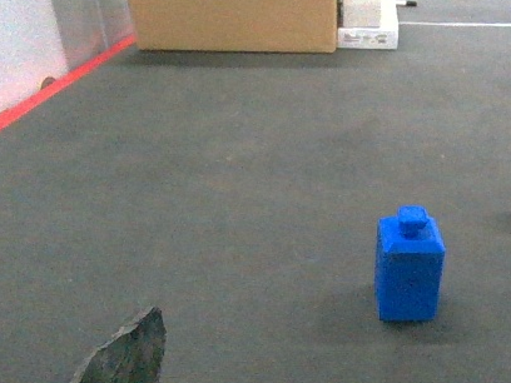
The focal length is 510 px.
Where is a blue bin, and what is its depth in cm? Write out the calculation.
Location: (411, 252)
Endpoints: (376, 262), (443, 265)
Apparent span = √((443 - 376)² + (265 - 262)²) = 67 px
Real span ≈ 4.9 cm
Distance = focal length × real span / apparent span = 510 × 4.9 / 67 = 37.3 cm
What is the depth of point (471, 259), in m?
0.48
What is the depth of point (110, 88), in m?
0.95
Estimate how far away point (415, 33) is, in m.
1.34
